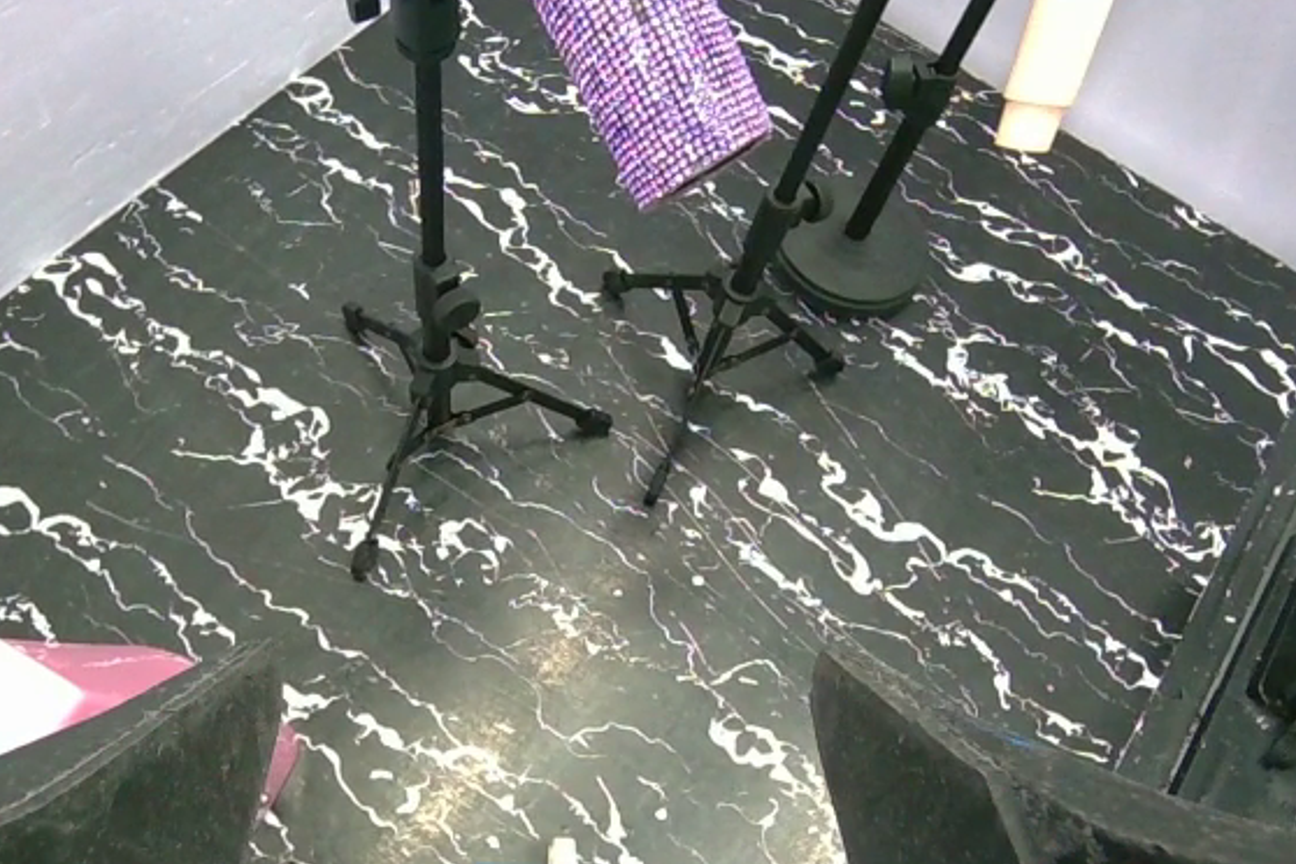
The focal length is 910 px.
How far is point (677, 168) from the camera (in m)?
0.210
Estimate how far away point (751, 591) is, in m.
0.539
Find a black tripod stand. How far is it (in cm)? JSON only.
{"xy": [442, 358], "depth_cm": 46.9}
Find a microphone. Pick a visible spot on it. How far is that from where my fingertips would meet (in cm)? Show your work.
Where the fingertips would meet: at (545, 669), depth ≈ 14.9 cm
Microphone: at (1046, 91), depth ≈ 40.7 cm
Ahead = object depth - fingertip depth = 40.7 - 14.9 = 25.8 cm
Right of the fingertips ≈ 22.4 cm
Down from the fingertips ≈ -22.9 cm
Distance = √(ahead² + right² + down²) = √(25.8² + 22.4² + (-22.9)²) = 41.1 cm
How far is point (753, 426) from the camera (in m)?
0.580
